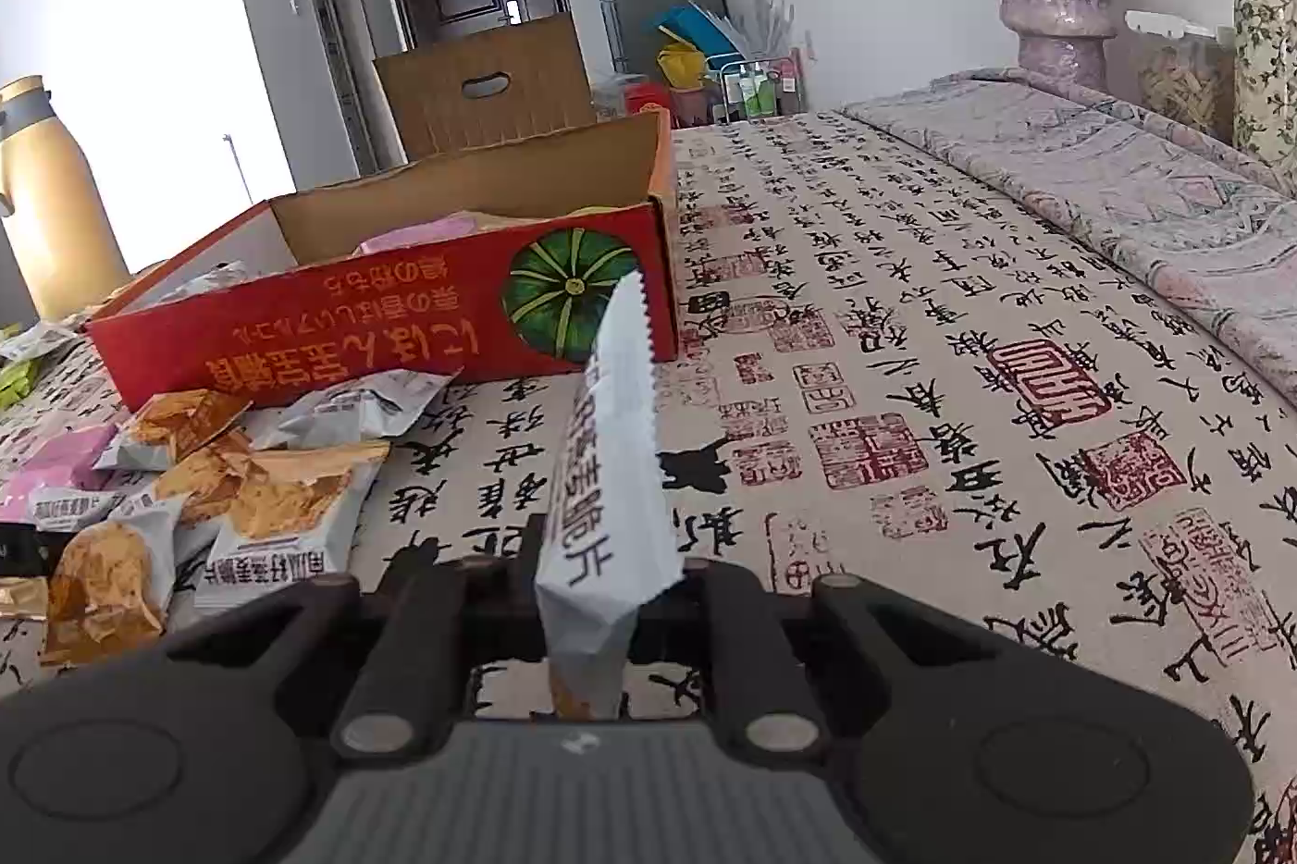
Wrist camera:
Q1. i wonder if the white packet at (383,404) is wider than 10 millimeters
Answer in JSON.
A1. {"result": true}

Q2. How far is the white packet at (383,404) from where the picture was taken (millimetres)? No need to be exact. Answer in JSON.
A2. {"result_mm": 255}

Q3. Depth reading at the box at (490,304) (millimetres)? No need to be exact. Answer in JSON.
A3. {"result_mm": 277}

